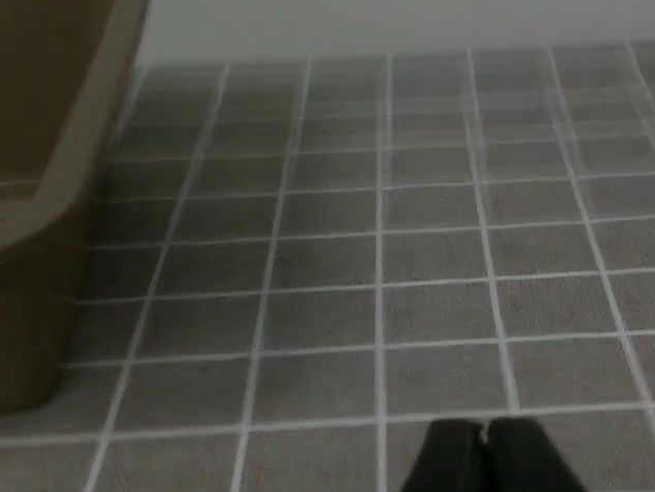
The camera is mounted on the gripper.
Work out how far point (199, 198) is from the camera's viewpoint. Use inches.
18.7 inches
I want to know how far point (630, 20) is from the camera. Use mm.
549 millimetres
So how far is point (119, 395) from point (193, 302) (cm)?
5.6 centimetres
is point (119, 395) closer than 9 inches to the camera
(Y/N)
N
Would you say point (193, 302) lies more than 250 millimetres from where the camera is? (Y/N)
Y
